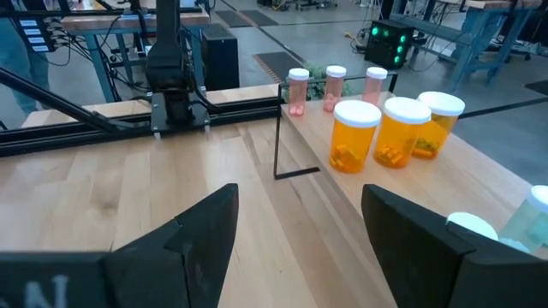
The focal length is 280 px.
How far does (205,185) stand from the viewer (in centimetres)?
48.7

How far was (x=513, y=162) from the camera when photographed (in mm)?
1929

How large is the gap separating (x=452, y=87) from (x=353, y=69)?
1.084 m

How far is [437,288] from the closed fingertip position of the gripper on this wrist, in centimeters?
5.4

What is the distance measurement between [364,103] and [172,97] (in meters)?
0.432

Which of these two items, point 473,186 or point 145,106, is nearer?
point 473,186

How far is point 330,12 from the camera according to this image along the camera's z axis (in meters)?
5.506

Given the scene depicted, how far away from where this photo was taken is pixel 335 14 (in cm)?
533.9

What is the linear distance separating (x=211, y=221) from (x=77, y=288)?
0.132ft

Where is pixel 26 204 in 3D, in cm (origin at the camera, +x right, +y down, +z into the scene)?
(-39.4, 8.5, 43.7)

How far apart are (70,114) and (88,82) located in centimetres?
260.1

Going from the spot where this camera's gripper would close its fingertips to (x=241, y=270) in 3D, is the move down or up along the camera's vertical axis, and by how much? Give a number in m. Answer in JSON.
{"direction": "down", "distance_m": 0.135}

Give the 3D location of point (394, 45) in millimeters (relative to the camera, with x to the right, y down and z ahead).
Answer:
(1470, -1295, 3358)

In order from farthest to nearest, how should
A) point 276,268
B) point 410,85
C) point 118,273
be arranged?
1. point 410,85
2. point 276,268
3. point 118,273

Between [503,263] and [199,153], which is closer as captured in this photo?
[503,263]

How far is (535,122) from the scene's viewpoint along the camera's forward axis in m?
2.421

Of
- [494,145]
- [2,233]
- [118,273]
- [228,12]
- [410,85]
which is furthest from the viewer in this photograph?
[228,12]

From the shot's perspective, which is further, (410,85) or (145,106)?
(410,85)

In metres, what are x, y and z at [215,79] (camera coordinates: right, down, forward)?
(-0.518, -0.636, 2.449)

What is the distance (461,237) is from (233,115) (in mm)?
614

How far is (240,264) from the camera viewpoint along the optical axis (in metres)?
0.363

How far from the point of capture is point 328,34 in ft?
14.633

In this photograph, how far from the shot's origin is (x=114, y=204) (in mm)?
443

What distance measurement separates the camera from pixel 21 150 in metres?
0.535

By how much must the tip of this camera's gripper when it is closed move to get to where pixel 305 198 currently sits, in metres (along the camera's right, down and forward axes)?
(0.042, 0.061, 0.358)

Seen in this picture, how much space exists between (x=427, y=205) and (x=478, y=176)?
8.6 centimetres

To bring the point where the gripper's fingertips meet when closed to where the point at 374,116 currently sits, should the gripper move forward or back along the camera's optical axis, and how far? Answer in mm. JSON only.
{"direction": "forward", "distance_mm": 160}
